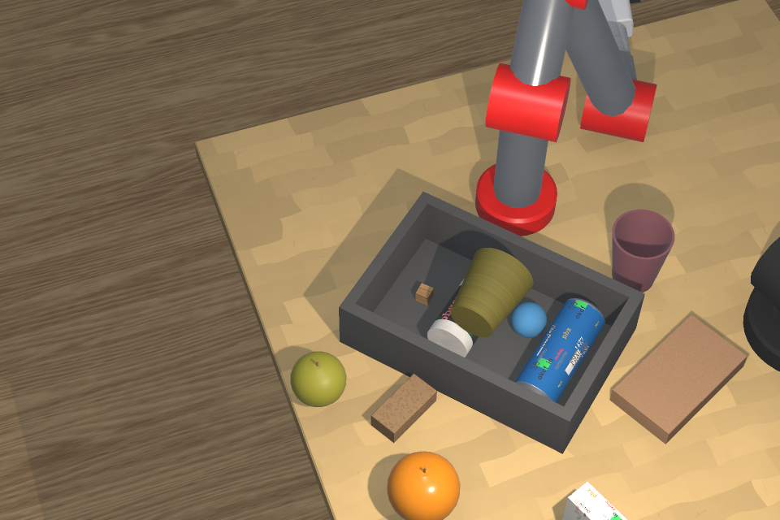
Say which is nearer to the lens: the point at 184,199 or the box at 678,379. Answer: the box at 678,379
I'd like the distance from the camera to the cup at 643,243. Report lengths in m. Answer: approximately 1.90 metres
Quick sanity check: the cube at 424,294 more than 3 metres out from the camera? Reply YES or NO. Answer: NO
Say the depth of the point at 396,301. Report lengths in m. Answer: approximately 1.88 metres
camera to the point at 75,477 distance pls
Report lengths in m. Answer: approximately 2.76 metres
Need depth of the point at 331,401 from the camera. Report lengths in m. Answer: approximately 1.77 metres
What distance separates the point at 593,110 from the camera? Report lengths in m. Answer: approximately 1.99 metres
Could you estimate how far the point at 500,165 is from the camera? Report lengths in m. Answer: approximately 1.88 metres
